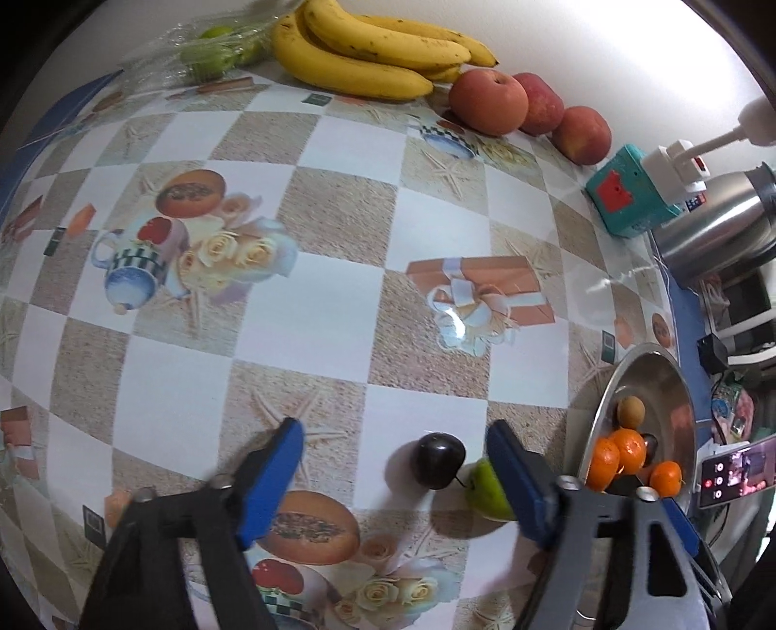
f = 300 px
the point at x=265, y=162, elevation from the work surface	0.000 m
